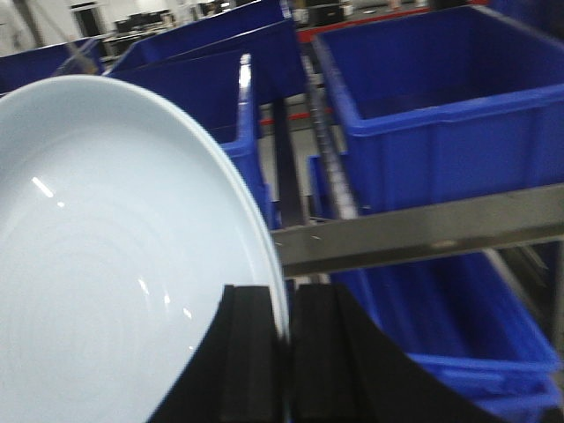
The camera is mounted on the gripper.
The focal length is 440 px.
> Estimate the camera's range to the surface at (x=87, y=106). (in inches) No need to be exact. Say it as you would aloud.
Six inches.
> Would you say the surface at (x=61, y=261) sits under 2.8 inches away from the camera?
No.
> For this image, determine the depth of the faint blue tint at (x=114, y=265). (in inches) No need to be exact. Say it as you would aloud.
Six inches.
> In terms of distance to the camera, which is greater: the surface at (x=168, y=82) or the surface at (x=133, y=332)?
The surface at (x=168, y=82).
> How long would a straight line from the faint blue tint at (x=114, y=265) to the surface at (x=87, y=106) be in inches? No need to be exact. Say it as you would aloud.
Two inches.
